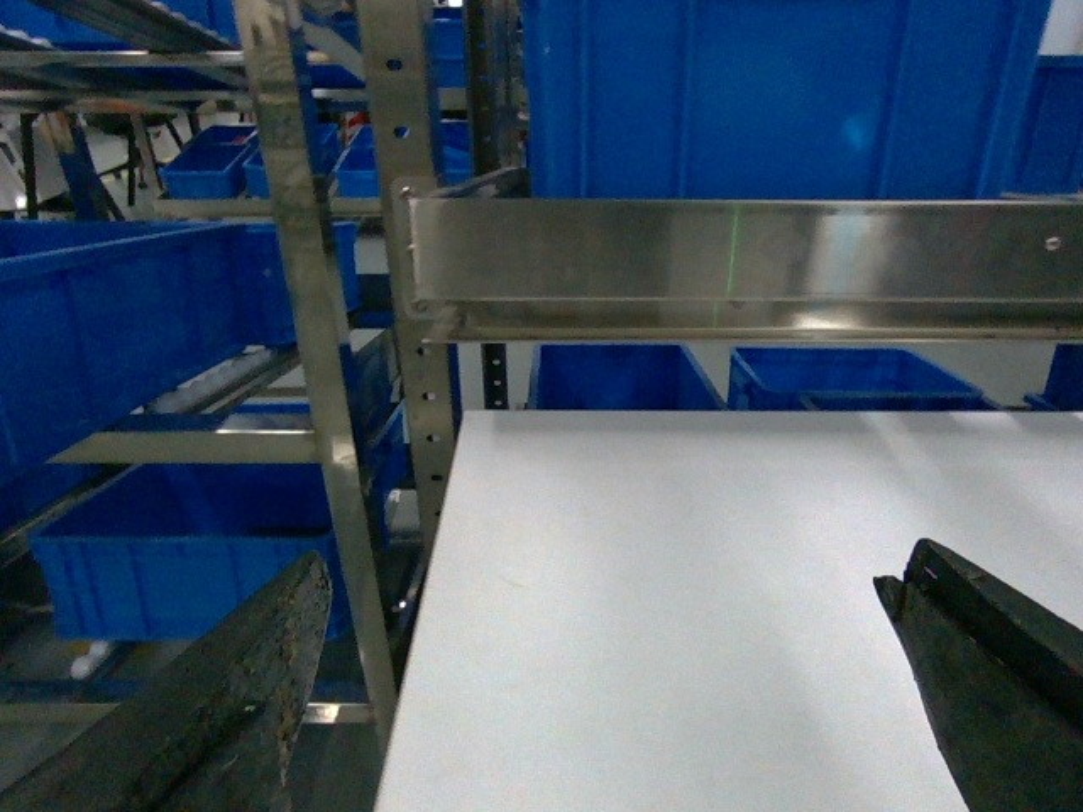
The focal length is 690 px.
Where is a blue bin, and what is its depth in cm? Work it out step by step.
Pixel: (852, 100)
Edges: (530, 99), (1026, 99)
Size in the image = 1026 − 530 = 496 px
Actual size ≈ 32.9 cm
Distance from the camera = focal length × actual size / size in the image = 690 × 32.9 / 496 = 45.8 cm
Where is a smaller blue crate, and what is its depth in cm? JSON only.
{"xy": [670, 381], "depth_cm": 157.2}
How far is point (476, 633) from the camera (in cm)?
37.6
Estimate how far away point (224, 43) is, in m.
0.809
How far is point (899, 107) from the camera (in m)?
0.447
